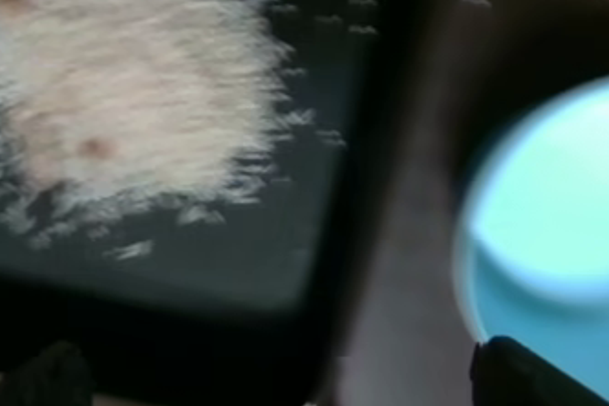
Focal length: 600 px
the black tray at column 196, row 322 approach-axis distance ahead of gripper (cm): 12.7
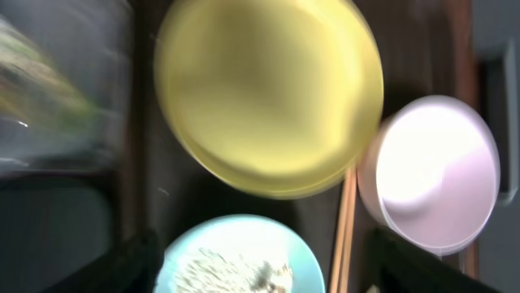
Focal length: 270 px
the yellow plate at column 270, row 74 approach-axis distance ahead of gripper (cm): 16.2
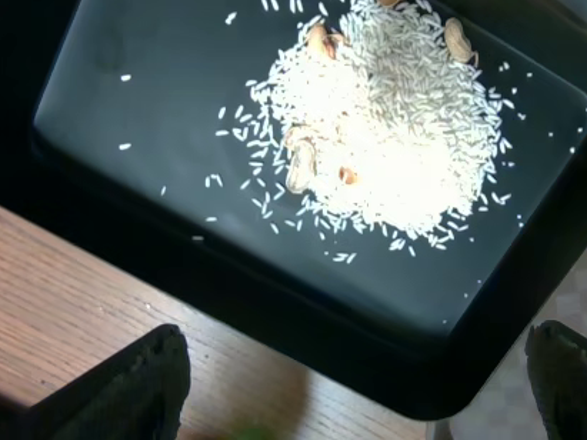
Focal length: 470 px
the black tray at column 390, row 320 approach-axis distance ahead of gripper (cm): 12.5
